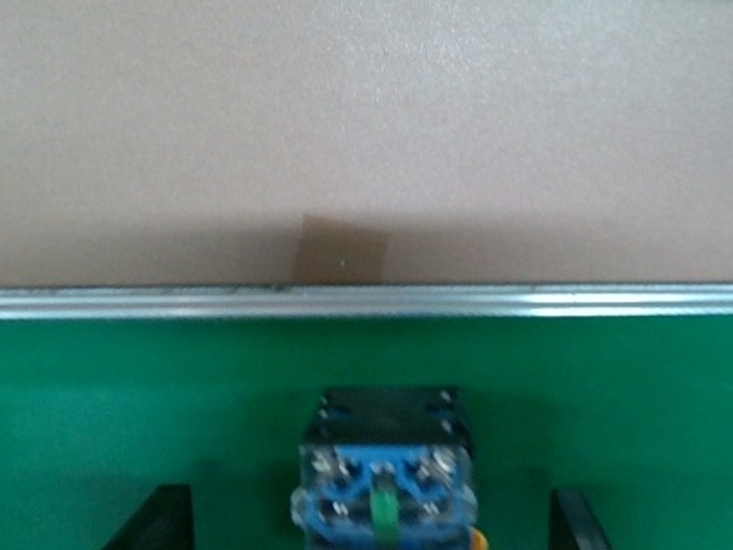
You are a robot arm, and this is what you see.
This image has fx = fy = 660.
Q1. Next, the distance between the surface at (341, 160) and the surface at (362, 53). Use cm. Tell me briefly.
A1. Looks like 3.4 centimeters.

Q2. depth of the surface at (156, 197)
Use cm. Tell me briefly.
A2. I'd say 22.3 centimeters.

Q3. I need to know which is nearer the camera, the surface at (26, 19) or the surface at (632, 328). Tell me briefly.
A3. The surface at (632, 328), by the look of it.

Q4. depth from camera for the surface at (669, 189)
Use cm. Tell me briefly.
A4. Looks like 20.5 centimeters.

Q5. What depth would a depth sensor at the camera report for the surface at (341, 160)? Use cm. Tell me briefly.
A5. I'd estimate 21.5 centimeters.

